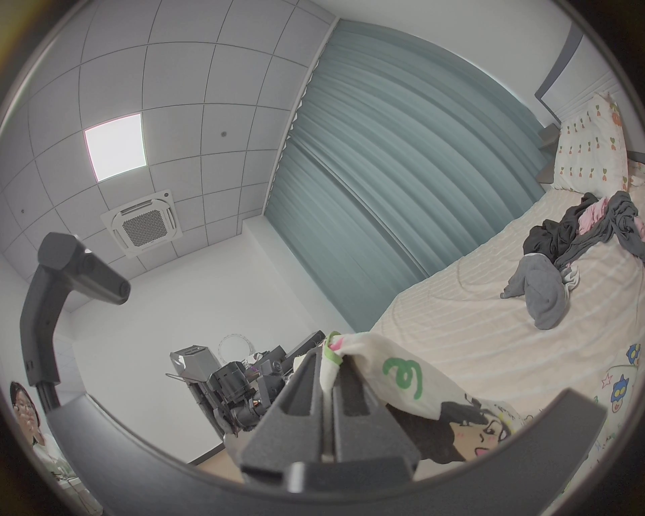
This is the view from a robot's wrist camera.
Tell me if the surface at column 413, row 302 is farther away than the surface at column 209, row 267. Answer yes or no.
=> no
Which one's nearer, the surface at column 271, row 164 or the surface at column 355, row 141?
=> the surface at column 355, row 141
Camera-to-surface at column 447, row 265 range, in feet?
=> 4.7ft
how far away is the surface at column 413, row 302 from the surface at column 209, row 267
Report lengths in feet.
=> 10.2ft
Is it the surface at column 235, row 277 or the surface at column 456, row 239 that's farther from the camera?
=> the surface at column 235, row 277
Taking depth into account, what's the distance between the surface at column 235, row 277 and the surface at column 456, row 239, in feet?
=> 10.3ft
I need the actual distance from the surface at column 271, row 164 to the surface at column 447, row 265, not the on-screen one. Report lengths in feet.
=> 8.9ft
